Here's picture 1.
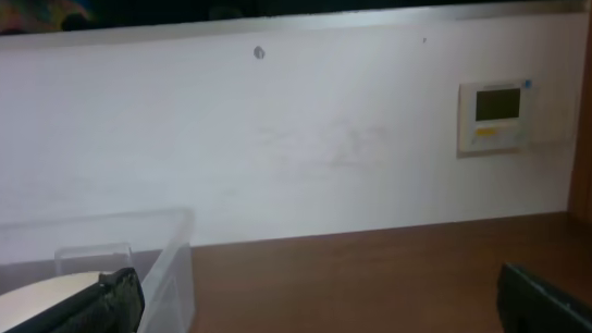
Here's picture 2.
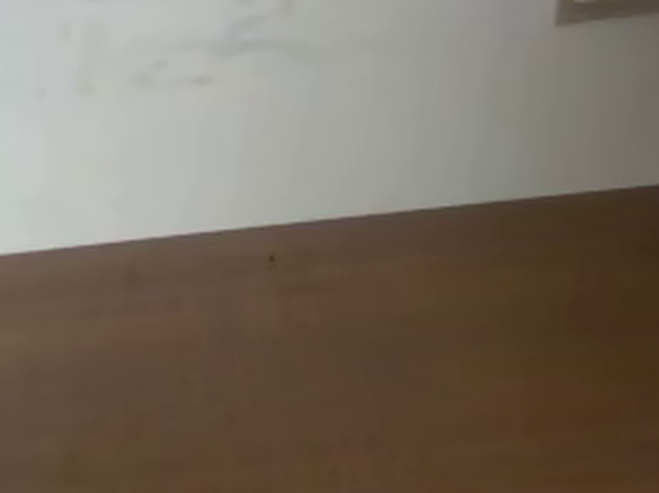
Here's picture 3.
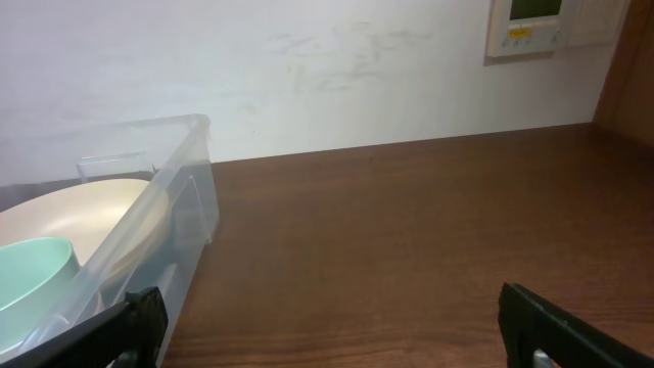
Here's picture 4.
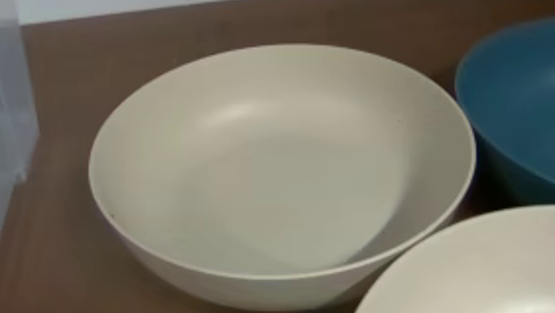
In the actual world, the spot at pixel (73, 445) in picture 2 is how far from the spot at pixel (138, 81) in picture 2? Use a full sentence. The distance from the spot at pixel (73, 445) in picture 2 to the spot at pixel (138, 81) in picture 2 is 27.3 centimeters.
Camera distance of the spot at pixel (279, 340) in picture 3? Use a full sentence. The distance between the camera and the spot at pixel (279, 340) in picture 3 comes out to 28.3 centimeters.
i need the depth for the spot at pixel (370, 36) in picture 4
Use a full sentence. The depth of the spot at pixel (370, 36) in picture 4 is 52.9 centimeters.
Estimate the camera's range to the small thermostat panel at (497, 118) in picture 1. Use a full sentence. Seen from the camera, the small thermostat panel at (497, 118) in picture 1 lies at a depth of 59.8 centimeters.
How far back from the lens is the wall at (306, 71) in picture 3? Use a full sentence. The estimated depth of the wall at (306, 71) in picture 3 from the camera is 55.4 centimeters.
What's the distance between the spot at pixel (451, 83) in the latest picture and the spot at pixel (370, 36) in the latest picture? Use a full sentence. Going straight from the spot at pixel (451, 83) in the latest picture to the spot at pixel (370, 36) in the latest picture covers 9.4 centimeters.
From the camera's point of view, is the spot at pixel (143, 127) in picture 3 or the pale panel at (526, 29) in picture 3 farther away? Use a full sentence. Looking at the pale panel at (526, 29) in picture 3 and the spot at pixel (143, 127) in picture 3, the one further back is the pale panel at (526, 29) in picture 3.
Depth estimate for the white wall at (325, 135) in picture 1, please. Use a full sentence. Seen from the camera, the white wall at (325, 135) in picture 1 lies at a depth of 60.8 centimeters.
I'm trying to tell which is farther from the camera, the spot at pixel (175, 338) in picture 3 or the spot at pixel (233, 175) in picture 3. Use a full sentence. When the spot at pixel (175, 338) in picture 3 and the spot at pixel (233, 175) in picture 3 are compared by camera distance, the farther is the spot at pixel (233, 175) in picture 3.
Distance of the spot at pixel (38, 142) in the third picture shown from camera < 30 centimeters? No
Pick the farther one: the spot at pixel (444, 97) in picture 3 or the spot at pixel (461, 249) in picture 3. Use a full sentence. For the spot at pixel (444, 97) in picture 3 versus the spot at pixel (461, 249) in picture 3, the deeper object is the spot at pixel (444, 97) in picture 3.
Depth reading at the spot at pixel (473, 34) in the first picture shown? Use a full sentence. From the lens, the spot at pixel (473, 34) in the first picture shown is about 56.4 centimeters away.
